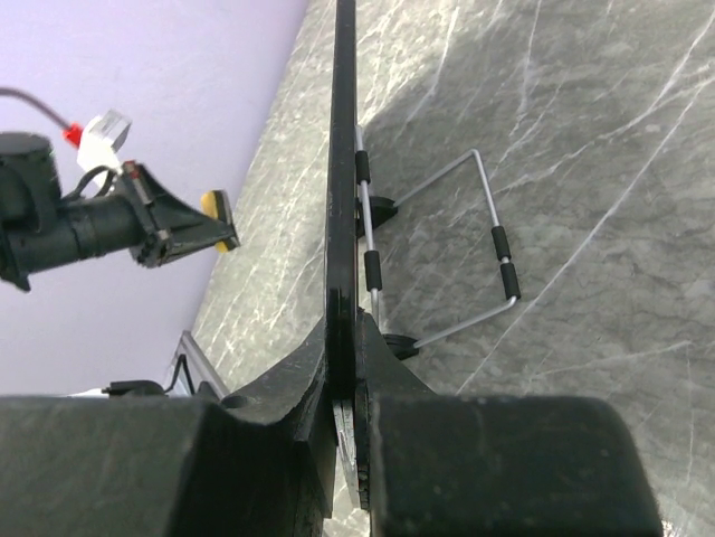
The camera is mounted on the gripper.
Q: Tell me how far into the scene the spot at pixel (86, 86) sits, measured from the camera. I need it in centimeters. Leave out the unit.
A: 69.4
Q: What's the depth of the spot at pixel (246, 371) in this frame, in centimeters? Leave out the unit.
A: 61.7
Q: Can you tell if the spot at pixel (436, 55) is closer to the camera than the spot at pixel (127, 361)? True or false?
A: True.
Q: How much farther than the spot at pixel (297, 317) is the spot at pixel (237, 191) from the camera, in centimeters? Leave out the unit.
A: 31.4
Q: please estimate depth for the spot at pixel (200, 126)
I need it in centimeters. Leave out the unit.
A: 79.7
